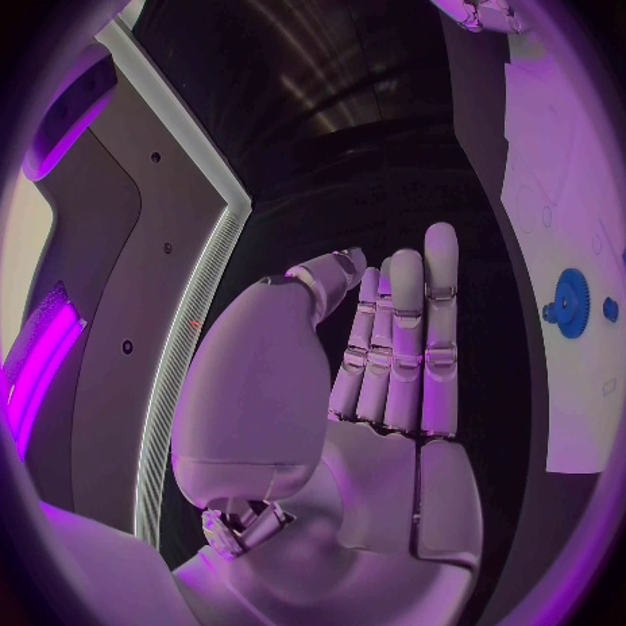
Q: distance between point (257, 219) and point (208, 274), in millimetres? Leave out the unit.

613

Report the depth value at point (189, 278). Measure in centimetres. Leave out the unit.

137.8

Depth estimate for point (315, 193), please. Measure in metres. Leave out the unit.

1.363

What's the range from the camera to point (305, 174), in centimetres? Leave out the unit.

154.7

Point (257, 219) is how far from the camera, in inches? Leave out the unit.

64.1

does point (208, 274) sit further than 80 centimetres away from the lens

Yes

